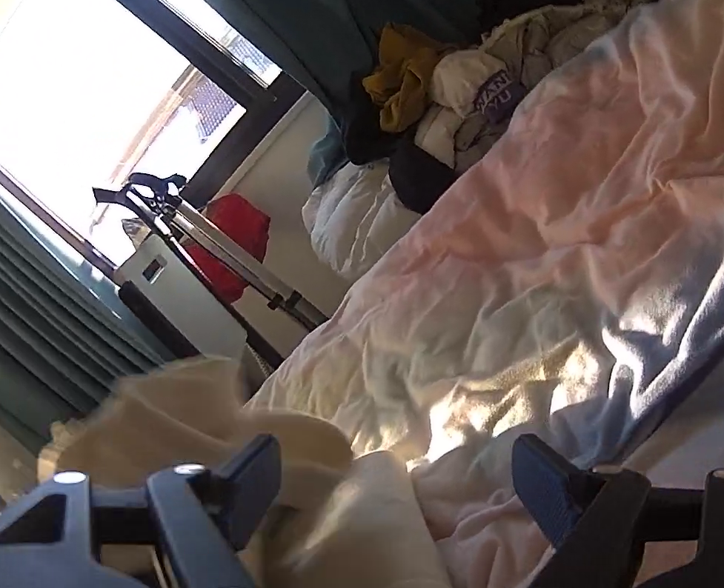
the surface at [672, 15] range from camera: 43 centimeters
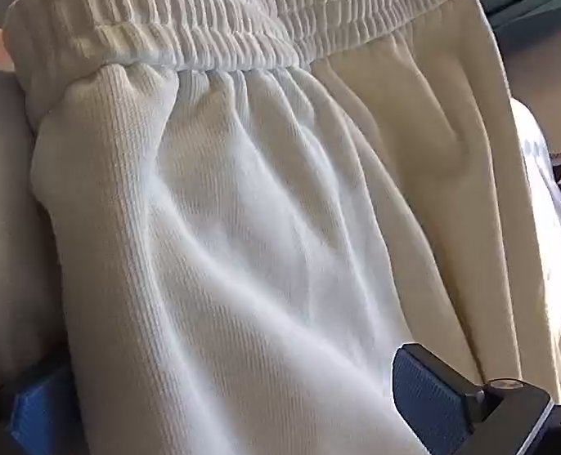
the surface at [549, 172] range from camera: 69 centimeters
